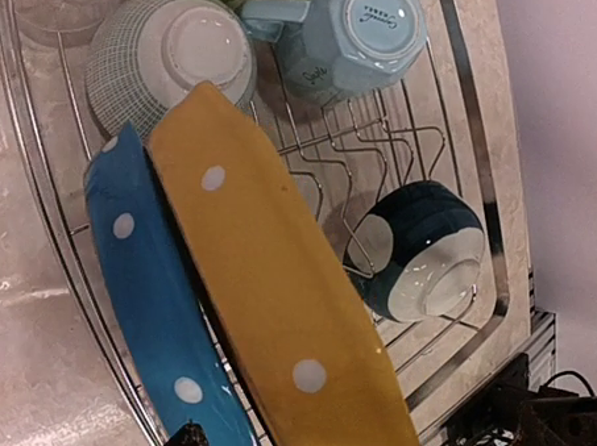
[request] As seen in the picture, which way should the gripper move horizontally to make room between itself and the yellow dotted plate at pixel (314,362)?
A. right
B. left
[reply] A
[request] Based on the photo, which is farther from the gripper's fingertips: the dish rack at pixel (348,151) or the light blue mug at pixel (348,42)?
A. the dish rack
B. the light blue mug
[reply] A
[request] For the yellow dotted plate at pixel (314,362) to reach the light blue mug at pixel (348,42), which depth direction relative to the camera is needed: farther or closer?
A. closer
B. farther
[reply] B
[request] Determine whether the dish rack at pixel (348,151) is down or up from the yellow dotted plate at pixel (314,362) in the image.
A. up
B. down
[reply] A
